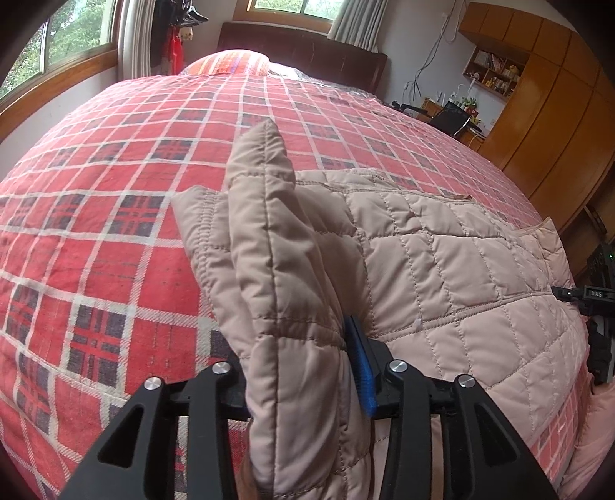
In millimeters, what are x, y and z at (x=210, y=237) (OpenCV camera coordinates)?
(-49, -13, 113)

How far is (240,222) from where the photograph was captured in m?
0.094

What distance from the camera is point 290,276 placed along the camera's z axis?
86mm

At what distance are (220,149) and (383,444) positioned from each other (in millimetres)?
287

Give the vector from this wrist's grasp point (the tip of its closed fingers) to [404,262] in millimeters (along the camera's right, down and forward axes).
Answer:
(60, -35, 5)

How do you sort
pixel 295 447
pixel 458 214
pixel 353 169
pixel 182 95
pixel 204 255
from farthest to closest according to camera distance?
pixel 182 95 → pixel 353 169 → pixel 458 214 → pixel 204 255 → pixel 295 447

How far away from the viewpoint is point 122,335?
0.102 metres

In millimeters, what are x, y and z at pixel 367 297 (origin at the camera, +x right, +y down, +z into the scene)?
(34, 20, 127)

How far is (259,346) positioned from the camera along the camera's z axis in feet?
0.246

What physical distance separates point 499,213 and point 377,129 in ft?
1.023

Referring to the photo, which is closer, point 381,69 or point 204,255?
point 204,255

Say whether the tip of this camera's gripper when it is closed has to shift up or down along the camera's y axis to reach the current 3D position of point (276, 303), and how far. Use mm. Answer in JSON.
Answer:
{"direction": "up", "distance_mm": 21}

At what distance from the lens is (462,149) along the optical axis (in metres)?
0.584

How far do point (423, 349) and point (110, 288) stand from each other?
198 millimetres

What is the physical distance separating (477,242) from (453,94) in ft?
10.951

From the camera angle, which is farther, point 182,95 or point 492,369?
point 182,95

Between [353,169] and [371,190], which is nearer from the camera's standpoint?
[371,190]

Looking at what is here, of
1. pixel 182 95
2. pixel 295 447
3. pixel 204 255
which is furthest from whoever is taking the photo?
pixel 182 95

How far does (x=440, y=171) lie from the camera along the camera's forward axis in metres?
0.360

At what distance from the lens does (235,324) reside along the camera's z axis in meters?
0.090

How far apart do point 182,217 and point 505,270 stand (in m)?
0.244

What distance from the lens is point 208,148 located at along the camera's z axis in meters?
0.223

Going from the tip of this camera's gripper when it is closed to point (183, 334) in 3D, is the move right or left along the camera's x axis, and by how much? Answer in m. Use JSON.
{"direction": "left", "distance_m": 0.069}

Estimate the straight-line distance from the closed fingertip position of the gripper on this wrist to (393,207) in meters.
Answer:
0.098

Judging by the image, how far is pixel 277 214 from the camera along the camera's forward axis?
9.6cm

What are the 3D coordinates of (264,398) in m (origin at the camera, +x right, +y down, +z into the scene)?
(-0.014, 0.044, 0.066)

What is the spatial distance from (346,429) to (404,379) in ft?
0.106
